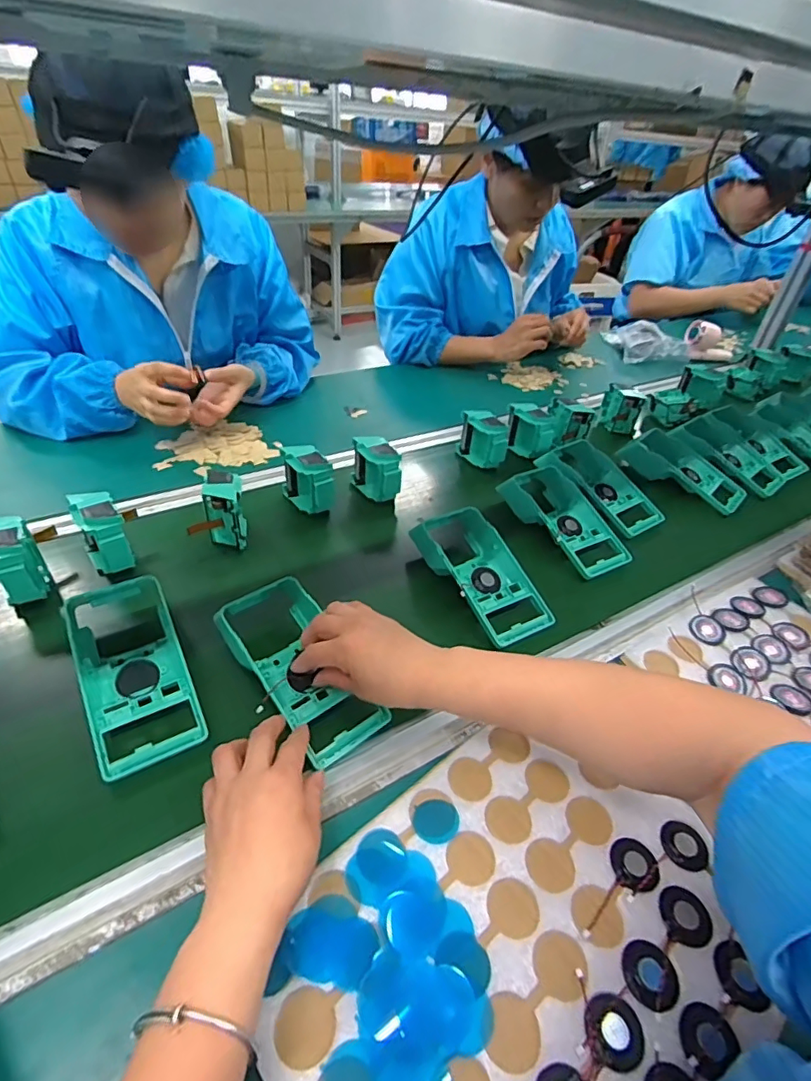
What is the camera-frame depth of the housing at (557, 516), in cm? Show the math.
Edge pixels: (522, 472), (605, 574)
True size across the line of sight ≈ 17.6 cm
Apparent size = √((605 - 522)² + (574 - 472)²) = 132 px
Focal length ≈ 520 px
Depth = focal length · true size / apparent size = 520 · 17.6 / 132 = 69.3 cm
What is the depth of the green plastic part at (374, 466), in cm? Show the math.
Edge pixels: (376, 436), (376, 503)
True size across the line of sight ≈ 9.2 cm
Apparent size = 503 - 436 = 67 px
Depth = focal length · true size / apparent size = 520 · 9.2 / 67 = 71.4 cm
